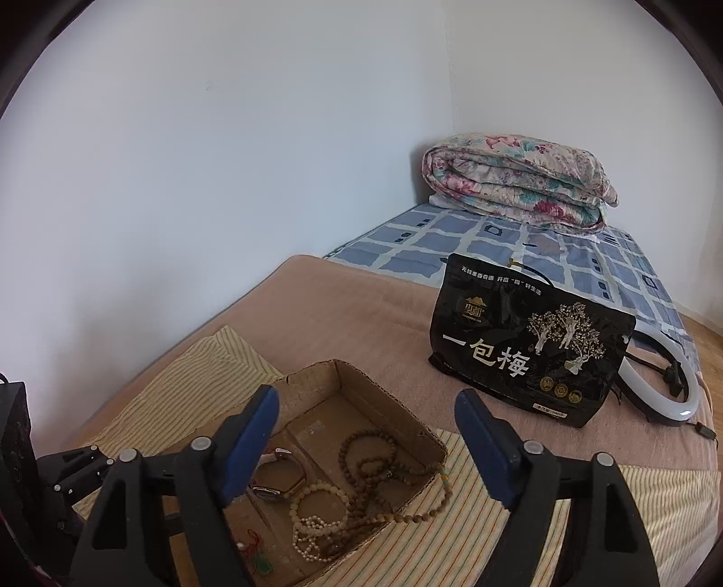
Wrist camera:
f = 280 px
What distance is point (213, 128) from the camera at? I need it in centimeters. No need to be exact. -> approximately 36 centimeters
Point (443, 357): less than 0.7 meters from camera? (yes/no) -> yes
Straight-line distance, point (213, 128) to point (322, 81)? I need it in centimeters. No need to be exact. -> approximately 32 centimeters
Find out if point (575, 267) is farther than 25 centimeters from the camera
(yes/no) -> yes
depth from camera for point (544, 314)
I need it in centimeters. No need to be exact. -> approximately 25 centimeters
